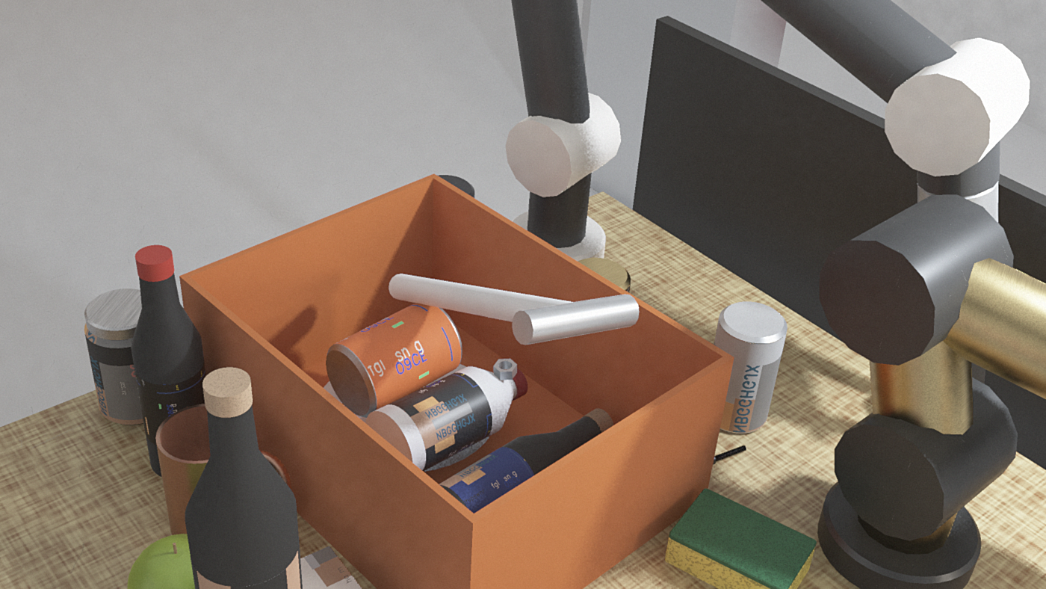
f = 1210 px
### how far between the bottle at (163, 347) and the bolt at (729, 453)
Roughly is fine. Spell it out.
Fifty-four centimetres.

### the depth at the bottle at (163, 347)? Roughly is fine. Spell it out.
One hundred four centimetres.

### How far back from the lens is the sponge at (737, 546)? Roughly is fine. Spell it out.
One hundred four centimetres.

